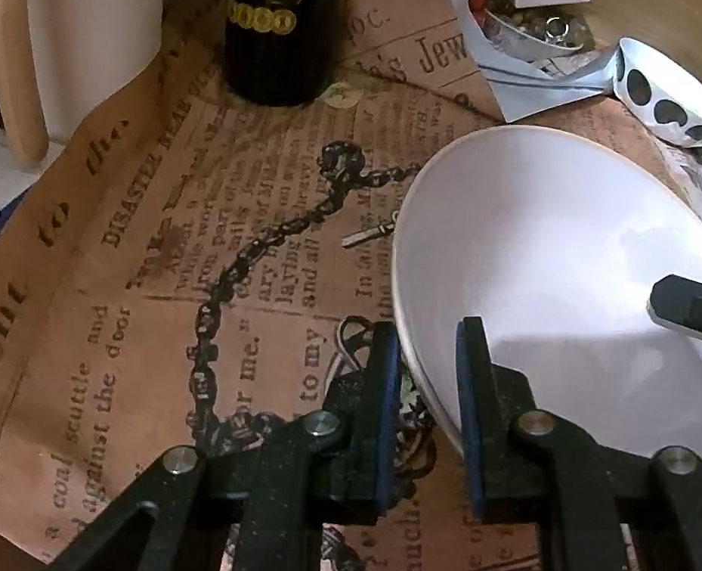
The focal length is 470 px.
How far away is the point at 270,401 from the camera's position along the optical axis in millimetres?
154

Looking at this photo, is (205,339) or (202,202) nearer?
(205,339)

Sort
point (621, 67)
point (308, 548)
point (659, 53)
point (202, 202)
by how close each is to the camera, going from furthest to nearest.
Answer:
1. point (659, 53)
2. point (621, 67)
3. point (202, 202)
4. point (308, 548)

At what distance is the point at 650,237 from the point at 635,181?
2.7 cm

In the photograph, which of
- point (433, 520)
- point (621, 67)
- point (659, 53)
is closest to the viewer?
point (433, 520)

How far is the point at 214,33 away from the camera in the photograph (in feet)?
0.857

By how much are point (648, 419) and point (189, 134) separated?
268 mm

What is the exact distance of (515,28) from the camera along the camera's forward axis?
12.68 inches

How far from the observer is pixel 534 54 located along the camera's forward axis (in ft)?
1.087

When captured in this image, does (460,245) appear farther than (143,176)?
No

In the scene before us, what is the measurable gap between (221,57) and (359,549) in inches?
11.12

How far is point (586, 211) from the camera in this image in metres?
0.182

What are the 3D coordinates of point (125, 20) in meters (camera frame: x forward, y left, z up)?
(0.168, 0.109, 0.113)

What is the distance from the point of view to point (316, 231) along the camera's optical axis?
0.666 ft

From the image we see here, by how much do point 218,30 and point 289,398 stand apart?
0.237 metres

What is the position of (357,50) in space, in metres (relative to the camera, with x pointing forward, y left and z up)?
(0.276, 0.000, 0.152)

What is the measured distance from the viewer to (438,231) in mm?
149

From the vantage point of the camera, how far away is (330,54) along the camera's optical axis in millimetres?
264

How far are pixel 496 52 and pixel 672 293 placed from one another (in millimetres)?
258

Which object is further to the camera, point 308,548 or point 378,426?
point 378,426

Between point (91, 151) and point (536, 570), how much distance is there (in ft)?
0.829

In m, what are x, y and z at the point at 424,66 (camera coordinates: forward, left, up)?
(0.272, -0.044, 0.140)

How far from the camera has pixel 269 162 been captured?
0.226 metres
